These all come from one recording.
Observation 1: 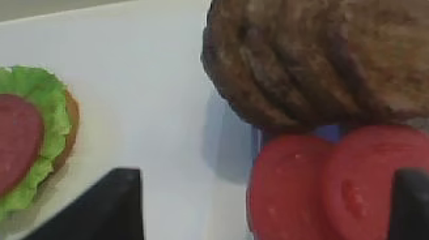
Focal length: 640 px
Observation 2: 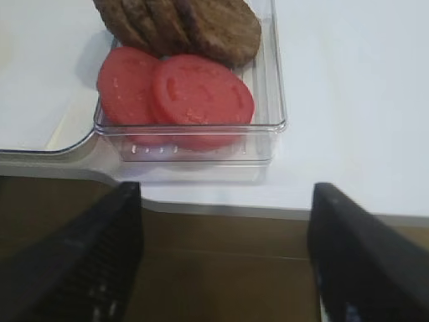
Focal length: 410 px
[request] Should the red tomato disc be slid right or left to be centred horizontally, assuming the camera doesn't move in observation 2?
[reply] right
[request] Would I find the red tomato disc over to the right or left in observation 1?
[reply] right
